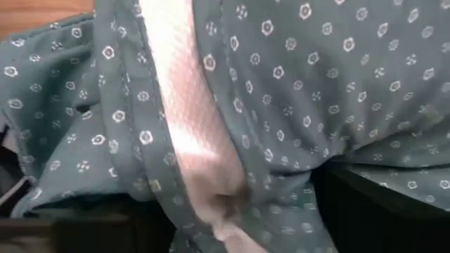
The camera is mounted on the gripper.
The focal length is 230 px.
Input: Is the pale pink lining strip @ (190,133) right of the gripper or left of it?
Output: Left.
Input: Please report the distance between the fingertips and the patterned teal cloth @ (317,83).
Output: 0.051 metres.
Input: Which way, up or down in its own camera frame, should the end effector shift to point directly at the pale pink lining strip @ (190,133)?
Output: Up.
